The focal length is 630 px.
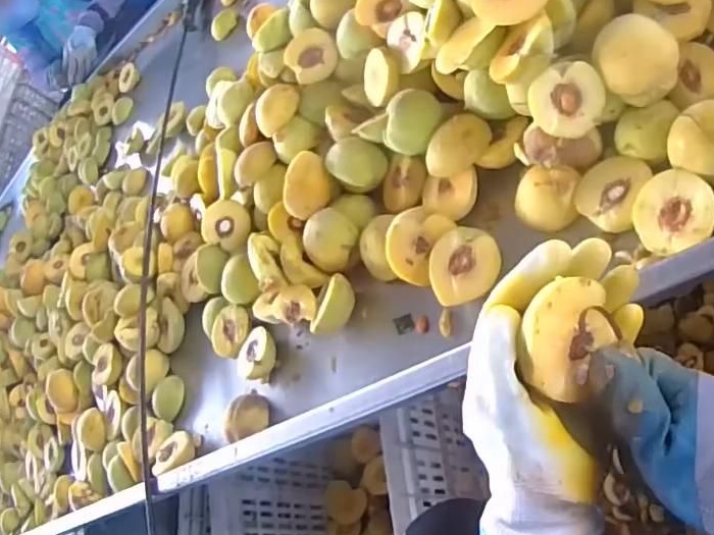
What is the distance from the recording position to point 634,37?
40.4 cm

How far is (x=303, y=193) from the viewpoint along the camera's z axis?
2.029 feet

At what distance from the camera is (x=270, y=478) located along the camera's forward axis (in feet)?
3.137

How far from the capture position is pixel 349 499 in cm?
98.4

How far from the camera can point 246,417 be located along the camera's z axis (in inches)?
24.82

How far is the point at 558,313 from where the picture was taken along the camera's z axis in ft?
1.020

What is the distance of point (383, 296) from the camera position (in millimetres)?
585

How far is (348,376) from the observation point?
0.593m

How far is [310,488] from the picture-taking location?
1.008 metres
